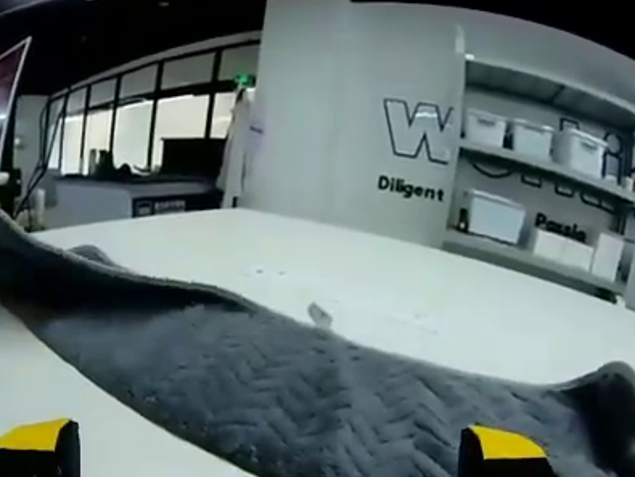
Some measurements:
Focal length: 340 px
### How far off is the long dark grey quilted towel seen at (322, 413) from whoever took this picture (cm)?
Its depth is about 19.5 cm.

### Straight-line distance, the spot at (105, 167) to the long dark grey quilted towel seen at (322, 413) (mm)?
The distance is about 2719 mm.

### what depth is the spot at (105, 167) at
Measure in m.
Around 2.252 m.

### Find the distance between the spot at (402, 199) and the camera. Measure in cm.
I'd estimate 261.6 cm.

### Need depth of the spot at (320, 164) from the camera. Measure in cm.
275.1 cm from the camera.

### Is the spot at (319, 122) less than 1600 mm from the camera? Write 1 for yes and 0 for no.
0

